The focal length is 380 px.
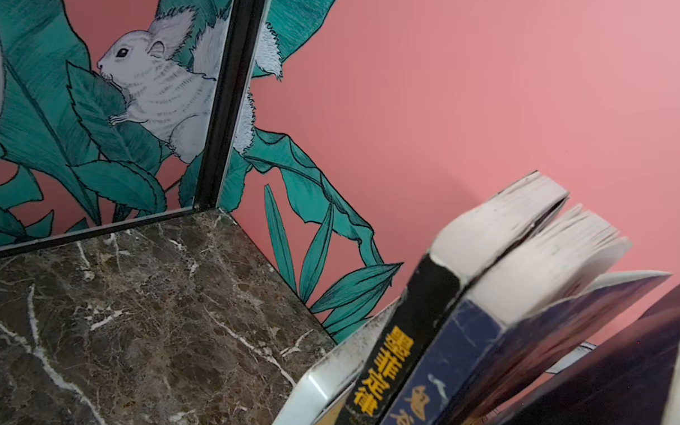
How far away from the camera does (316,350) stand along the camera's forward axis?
22.27 inches

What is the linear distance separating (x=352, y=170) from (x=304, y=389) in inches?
16.46

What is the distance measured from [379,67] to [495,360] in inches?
16.83

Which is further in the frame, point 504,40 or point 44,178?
point 44,178

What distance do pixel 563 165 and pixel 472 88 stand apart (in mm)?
121

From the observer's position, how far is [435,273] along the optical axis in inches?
3.83

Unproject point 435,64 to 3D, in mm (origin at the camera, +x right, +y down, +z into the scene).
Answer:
(109, -154, 430)

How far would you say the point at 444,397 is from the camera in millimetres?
102

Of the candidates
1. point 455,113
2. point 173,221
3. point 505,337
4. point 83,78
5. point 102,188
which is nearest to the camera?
point 505,337

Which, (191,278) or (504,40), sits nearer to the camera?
(504,40)

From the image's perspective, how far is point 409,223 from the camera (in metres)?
0.48

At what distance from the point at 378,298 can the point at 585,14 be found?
0.38 m

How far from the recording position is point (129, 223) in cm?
67.9

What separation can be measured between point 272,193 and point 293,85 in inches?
6.55

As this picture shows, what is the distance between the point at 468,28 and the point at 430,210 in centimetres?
19.0

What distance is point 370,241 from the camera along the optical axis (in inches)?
20.83

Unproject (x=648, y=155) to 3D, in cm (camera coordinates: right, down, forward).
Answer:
(27.4, -4.7, 31.9)

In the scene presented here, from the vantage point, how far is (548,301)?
0.09 meters

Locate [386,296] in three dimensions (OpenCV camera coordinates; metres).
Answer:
(0.068, 0.113, 0.528)

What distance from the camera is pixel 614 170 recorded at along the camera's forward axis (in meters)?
0.34

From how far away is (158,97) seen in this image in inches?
22.63

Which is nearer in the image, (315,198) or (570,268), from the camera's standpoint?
(570,268)

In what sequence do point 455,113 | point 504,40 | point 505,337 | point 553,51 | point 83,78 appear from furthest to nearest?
point 83,78 > point 455,113 > point 504,40 > point 553,51 > point 505,337
